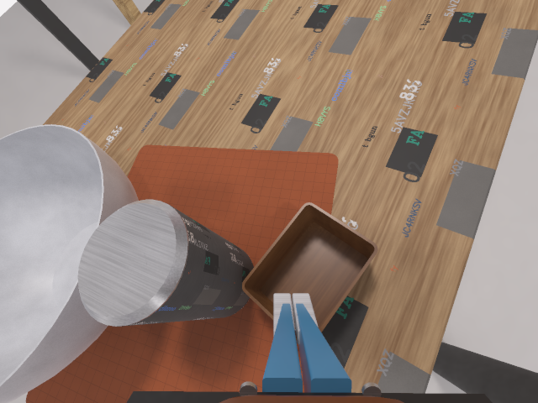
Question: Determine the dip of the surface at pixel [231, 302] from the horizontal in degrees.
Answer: 90

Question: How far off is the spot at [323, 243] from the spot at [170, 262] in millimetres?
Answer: 142

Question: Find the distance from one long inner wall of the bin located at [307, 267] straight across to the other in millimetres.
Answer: 58

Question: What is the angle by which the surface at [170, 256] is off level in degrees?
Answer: 1

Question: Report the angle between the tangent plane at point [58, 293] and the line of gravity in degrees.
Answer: 90

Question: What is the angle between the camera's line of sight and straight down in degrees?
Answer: 27

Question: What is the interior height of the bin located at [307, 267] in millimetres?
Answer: 45

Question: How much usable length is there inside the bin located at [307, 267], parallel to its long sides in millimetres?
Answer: 80

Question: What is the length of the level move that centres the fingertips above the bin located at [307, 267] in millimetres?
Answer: 23

